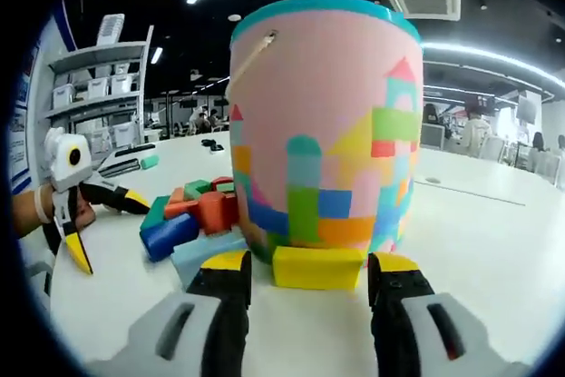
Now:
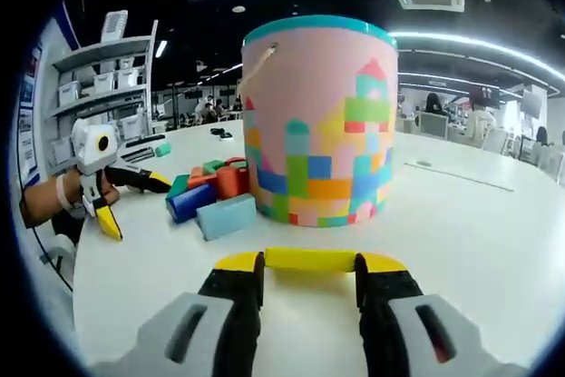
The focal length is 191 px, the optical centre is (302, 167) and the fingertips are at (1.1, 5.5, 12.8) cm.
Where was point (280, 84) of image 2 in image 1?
[283, 84]
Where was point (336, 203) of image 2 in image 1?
[353, 245]
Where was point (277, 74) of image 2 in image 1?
[276, 71]
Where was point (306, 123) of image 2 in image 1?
[317, 140]
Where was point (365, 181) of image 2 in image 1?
[388, 215]
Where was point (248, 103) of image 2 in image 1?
[235, 111]
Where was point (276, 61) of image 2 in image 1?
[274, 54]
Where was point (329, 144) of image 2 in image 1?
[349, 172]
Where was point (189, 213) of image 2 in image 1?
[165, 251]
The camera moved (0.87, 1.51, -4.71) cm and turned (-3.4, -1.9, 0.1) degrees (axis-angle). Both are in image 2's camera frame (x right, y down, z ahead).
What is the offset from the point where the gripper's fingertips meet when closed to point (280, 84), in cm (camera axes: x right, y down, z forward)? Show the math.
Match in image 1: (283, 84)
Lens distortion: too large to triangulate
Depth: about 14.7 cm
Right of the camera: about -1.8 cm
Down from the camera: about -7.0 cm
Offset = (right, down, depth) - fingertips = (-1.8, -7.0, 14.7) - (1.1, 5.5, 12.8) = (-2.9, -12.5, 1.9) cm
Would closing now pinch that exact spot? no
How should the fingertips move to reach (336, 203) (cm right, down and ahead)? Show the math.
Match in image 1: (353, 245)
Lens distortion: too large to triangulate
Depth: about 17.3 cm
Right of the camera = (x - centre x) * depth / focal length = (336 - 302) * 17.3 / 191 = 3.1 cm
Down from the camera = (y - centre y) * depth / focal length = (203 - 167) * 17.3 / 191 = 3.3 cm
Offset = (right, down, depth) - fingertips = (3.1, 3.3, 17.3) - (1.1, 5.5, 12.8) = (2.0, -2.2, 4.5) cm
Would closing now pinch that exact spot? no
